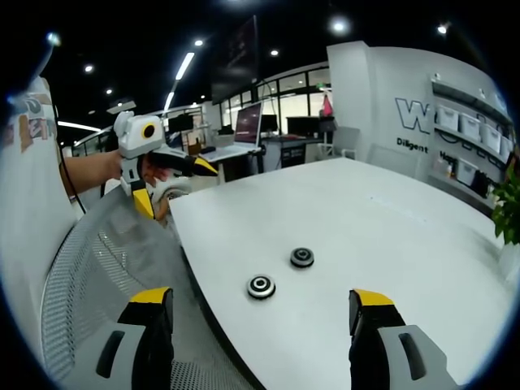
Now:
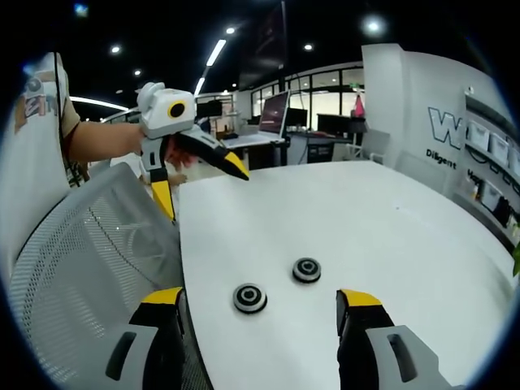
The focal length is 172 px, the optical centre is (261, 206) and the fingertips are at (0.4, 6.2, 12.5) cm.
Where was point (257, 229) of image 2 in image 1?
[250, 230]
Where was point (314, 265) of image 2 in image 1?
[307, 252]
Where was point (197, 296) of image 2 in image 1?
[213, 289]
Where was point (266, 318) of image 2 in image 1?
[276, 301]
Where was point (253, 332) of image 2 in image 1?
[266, 315]
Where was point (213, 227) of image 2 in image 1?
[210, 233]
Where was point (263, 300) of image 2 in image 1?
[272, 286]
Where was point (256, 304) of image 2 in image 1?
[267, 290]
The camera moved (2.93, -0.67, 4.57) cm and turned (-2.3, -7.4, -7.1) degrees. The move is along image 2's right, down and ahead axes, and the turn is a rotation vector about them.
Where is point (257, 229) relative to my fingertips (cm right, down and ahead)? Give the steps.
In image 1: (250, 230)
Lens distortion: small
Corrected for the turn = (250, 230) rotated by (2.3, 7.4, 7.1) degrees = (270, 223)
Disparity in x = 270 − 257 = 13 px
Pixels from centre = 270 − 261 = 9 px
Depth = (focal length × move right − pixels from centre × move ahead) / disparity = (172 × 2.93 − 9 × 4.57) / 13 = (503.96 − 41.13) / 13 = 462.83 / 13 = 35.6 cm
Right of the camera ≈ -1.0 cm
Down from the camera ≈ 4.9 cm
Offset = (right, down, depth) − fingertips = (-1.0, 4.9, 35.6) − (0.4, 6.2, 12.5) = (-1.4, -1.3, 23.1) cm
Between the fingers? no
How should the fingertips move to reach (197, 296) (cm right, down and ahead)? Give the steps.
In image 1: (213, 289)
Lens distortion: noticeable, but triangulation still works here
Corrected for the turn = (213, 289) rotated by (2.3, 7.4, 7.1) degrees = (228, 273)
Disparity in x = 228 − 197 = 31 px
Pixels from centre = 228 − 261 = -33 px
Depth = (focal length × move right − pixels from centre × move ahead) / disparity = (172 × 2.93 − (-33) × 4.57) / 31 = (503.96 − (-150.81)) / 31 = 654.77 / 31 = 21.1 cm
Right of the camera ≈ -9.2 cm
Down from the camera ≈ 13.0 cm
Offset = (right, down, depth) − fingertips = (-9.2, 13.0, 21.1) − (0.4, 6.2, 12.5) = (-9.6, 6.8, 8.6) cm
Between the fingers? no
